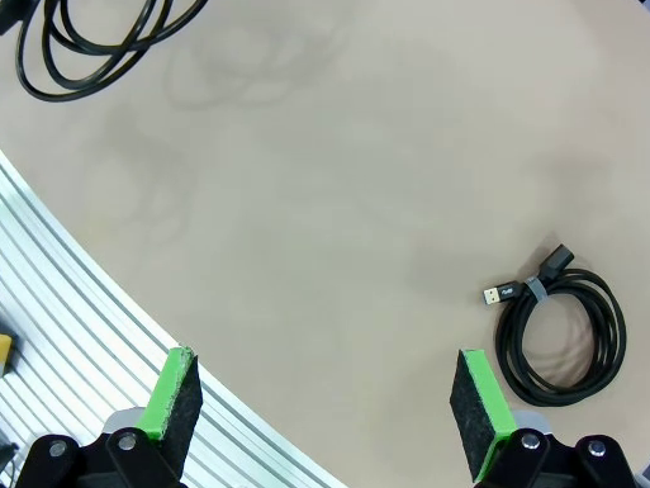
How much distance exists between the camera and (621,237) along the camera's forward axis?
0.38m

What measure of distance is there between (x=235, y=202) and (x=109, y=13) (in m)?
0.25

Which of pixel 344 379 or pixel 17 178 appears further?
pixel 17 178

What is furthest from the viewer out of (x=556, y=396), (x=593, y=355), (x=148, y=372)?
(x=148, y=372)

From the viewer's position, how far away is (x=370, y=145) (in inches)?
15.31

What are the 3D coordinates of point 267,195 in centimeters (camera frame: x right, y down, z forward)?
(-4.9, -4.2, 39.2)

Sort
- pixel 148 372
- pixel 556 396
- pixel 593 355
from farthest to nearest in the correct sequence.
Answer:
pixel 148 372
pixel 593 355
pixel 556 396

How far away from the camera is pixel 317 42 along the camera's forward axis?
0.39 m

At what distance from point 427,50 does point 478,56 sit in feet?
0.16

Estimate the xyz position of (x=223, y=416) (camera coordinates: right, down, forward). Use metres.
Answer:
(-0.126, 0.217, 0.539)

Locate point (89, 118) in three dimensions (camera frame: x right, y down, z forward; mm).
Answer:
(-232, -124, 399)

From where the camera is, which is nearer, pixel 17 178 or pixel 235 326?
pixel 235 326

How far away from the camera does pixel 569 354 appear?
380mm

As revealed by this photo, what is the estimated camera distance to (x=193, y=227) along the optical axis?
0.39 metres

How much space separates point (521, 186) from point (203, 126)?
291 millimetres

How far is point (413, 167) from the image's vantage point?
38.7cm

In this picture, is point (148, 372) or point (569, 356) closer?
point (569, 356)

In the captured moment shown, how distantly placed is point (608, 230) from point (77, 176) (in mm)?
515

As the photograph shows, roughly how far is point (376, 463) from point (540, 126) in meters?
0.34

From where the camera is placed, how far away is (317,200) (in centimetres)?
39.0

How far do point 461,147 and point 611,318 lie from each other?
0.697ft

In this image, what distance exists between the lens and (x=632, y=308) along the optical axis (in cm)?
37.8

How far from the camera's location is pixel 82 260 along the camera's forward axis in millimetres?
547
